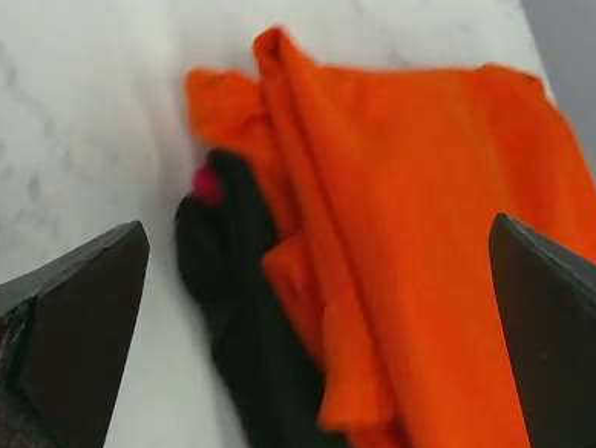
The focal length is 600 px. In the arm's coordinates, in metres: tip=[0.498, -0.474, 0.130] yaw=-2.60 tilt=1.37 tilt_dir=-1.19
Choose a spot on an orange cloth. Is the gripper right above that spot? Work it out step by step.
Orange cloth: pixel (386, 171)
Where the gripper would land: (144, 304)
Error right in the image: about 0.059 m
Error up in the image: about 0.045 m
Image right, in the arm's axes = (cos(yaw), sin(yaw)) = (cos(-2.60), sin(-2.60)) = (-0.857, -0.516)
Image up, in the arm's axes = (-sin(yaw), cos(yaw)) = (0.516, -0.857)
Move = error right * image right + error up * image up = 0.059 * (-0.857, -0.516) + 0.045 * (0.516, -0.857) = (-0.027, -0.069) m
Goal = tip + move = (0.498, -0.474) + (-0.027, -0.069) = (0.471, -0.543) m
Length of the move = sqrt((-0.027)^2 + (-0.069)^2) = 0.074 m
Lined up (within 0.02 m)? 0.074 >= 0.02, so no
